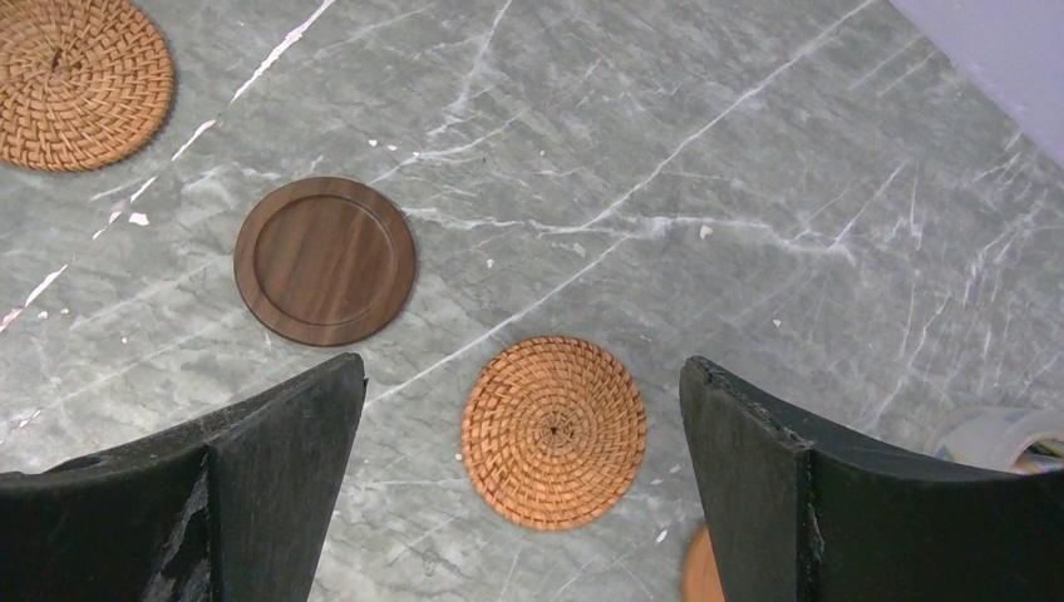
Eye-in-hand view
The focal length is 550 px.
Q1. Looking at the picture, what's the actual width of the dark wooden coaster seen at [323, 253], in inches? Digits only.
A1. 3.6

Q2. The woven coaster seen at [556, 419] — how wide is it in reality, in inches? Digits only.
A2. 4.1

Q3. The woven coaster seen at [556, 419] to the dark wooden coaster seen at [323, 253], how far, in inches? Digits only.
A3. 6.1

